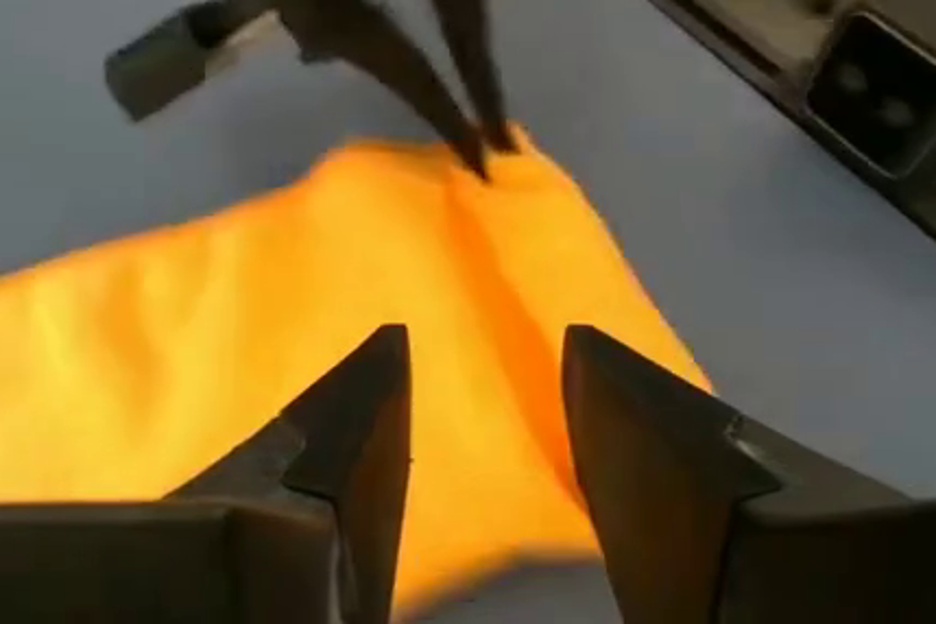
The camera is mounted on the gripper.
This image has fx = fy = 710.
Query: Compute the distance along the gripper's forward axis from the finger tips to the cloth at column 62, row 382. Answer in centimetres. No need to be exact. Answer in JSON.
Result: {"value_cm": 10}
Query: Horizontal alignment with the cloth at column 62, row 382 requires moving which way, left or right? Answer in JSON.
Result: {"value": "left"}
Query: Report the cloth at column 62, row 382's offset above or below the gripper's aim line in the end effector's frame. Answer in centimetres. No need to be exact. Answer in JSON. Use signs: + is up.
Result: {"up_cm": -6}
